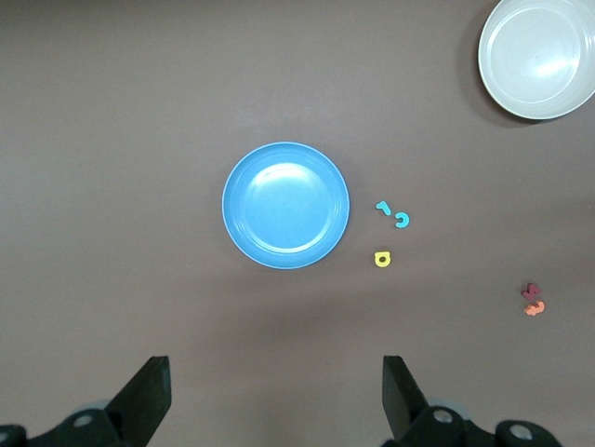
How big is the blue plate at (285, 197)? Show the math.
Physical size ≈ 19.6 cm
Opposite edges: (222, 205), (349, 205)
Size in pixels = 349 - 222 = 127 px
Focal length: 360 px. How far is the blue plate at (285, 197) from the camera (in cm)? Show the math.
Depth = focal length · physical size / size in pixels = 360 · 19.6 / 127 = 55.6 cm
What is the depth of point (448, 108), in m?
0.562
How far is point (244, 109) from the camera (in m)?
0.562
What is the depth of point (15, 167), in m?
0.575
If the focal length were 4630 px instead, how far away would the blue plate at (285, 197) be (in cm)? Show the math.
Depth = focal length · physical size / size in pixels = 4630 · 19.6 / 127 = 714.6 cm
